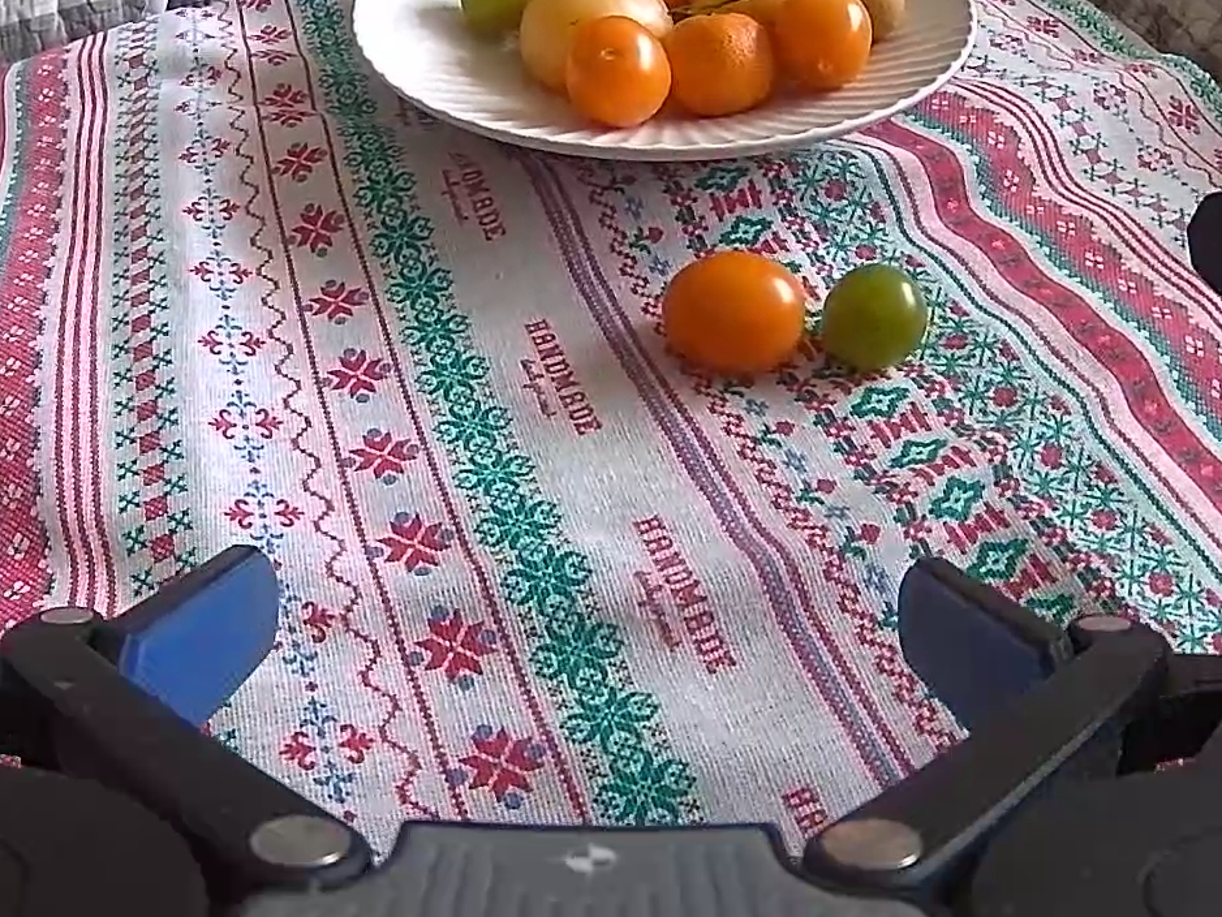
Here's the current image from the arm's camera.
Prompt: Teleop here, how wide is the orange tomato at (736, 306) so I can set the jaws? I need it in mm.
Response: 35 mm

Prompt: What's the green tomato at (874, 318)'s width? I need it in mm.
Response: 26 mm

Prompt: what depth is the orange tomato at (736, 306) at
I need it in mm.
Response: 231 mm

